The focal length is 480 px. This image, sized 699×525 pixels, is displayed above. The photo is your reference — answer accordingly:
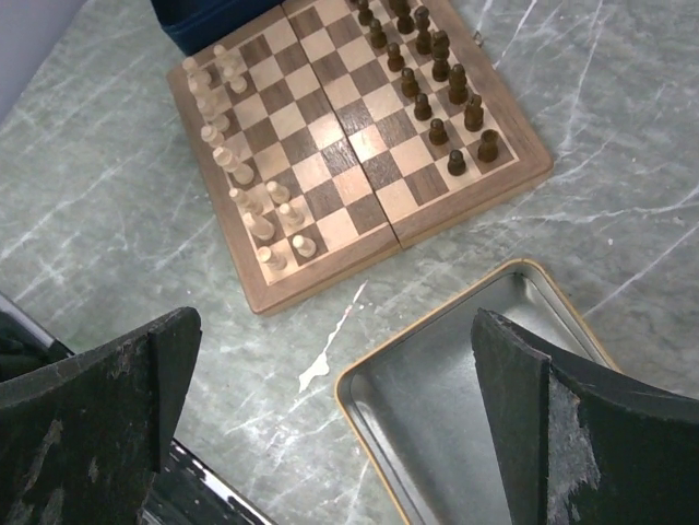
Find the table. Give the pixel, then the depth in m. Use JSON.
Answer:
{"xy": [647, 164], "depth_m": 0.395}

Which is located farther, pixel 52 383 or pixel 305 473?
pixel 305 473

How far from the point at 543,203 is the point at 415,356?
171mm

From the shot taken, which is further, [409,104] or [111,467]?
[409,104]

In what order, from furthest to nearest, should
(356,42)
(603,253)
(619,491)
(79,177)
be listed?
1. (79,177)
2. (356,42)
3. (603,253)
4. (619,491)

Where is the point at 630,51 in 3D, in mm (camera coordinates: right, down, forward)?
(252, -189, 419)

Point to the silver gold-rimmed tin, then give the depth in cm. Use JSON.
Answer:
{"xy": [449, 362], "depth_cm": 39.2}

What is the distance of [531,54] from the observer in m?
0.440

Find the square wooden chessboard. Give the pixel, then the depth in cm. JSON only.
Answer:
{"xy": [340, 142], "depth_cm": 43.7}

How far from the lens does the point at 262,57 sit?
0.479 metres

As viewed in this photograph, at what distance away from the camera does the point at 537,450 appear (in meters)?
0.096

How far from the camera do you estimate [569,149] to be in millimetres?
412

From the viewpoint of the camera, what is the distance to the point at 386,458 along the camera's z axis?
385 mm

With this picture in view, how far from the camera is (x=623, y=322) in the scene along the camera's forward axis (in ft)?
1.221

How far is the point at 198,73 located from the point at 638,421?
500 mm

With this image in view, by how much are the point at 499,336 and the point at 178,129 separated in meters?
0.483

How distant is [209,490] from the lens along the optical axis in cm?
41.9

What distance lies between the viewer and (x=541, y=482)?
9.5cm

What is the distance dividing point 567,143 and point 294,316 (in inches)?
11.36

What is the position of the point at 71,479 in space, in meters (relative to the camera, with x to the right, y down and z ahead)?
(-0.049, 0.038, 0.083)
